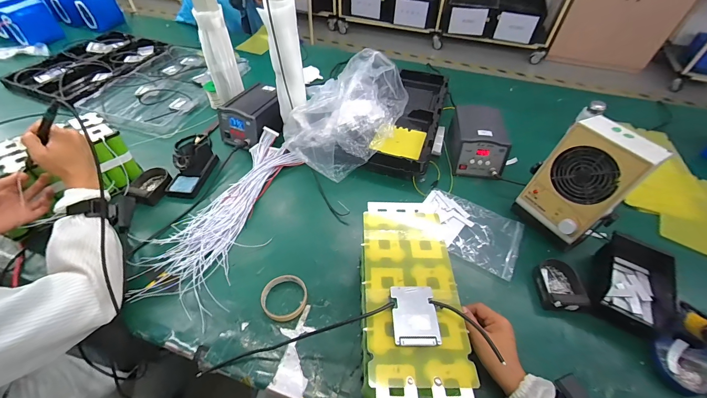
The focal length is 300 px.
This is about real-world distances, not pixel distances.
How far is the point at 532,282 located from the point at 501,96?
750 mm

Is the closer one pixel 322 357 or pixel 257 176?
pixel 322 357

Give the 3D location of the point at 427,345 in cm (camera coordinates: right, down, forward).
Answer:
(9.7, 19.0, 39.6)

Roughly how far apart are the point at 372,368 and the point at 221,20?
0.81 metres

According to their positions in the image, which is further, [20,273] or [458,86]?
[458,86]

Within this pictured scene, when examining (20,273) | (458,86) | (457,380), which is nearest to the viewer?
(457,380)

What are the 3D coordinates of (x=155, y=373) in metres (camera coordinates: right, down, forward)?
(-0.567, 0.499, 0.872)

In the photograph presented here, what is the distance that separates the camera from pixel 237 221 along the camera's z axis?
0.67 meters

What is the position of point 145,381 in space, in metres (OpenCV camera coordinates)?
(-0.576, 0.506, 0.843)

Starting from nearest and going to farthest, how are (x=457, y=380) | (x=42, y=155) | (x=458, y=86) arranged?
(x=457, y=380), (x=42, y=155), (x=458, y=86)

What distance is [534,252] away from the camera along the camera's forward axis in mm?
673

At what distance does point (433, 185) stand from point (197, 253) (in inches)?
22.41

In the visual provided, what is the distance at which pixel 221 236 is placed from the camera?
0.65 m

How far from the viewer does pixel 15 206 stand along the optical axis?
1.884ft

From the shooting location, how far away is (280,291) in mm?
587

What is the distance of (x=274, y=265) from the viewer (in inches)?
24.67

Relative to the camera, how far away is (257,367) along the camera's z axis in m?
0.50

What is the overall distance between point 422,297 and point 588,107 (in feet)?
2.61

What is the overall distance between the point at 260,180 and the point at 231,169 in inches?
4.90

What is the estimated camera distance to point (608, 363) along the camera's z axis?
526mm

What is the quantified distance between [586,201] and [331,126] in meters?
0.57

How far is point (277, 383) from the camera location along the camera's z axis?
0.49 metres

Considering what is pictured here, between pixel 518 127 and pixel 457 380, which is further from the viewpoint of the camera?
pixel 518 127
